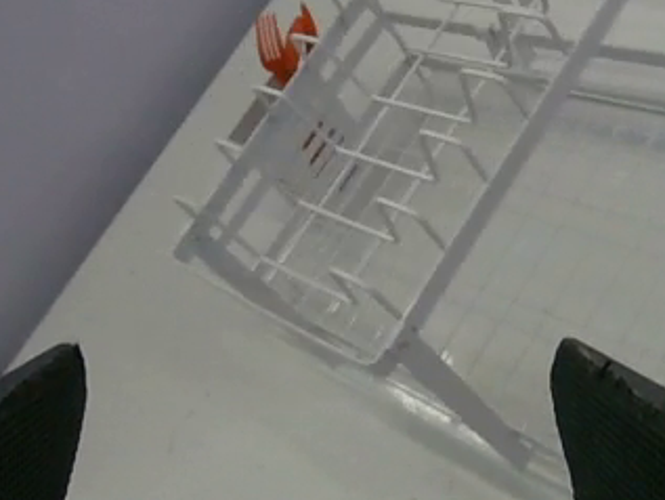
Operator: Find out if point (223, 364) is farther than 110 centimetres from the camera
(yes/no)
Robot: No.
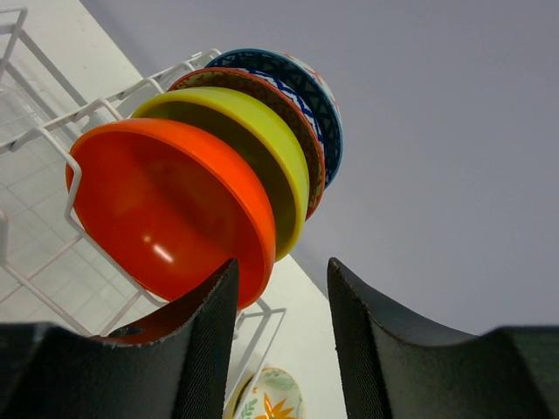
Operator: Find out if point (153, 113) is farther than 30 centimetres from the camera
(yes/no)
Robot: No.
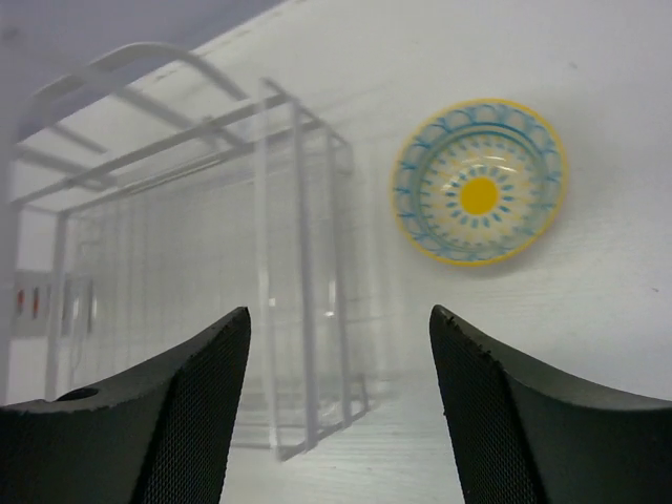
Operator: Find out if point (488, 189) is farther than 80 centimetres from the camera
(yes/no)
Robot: No.
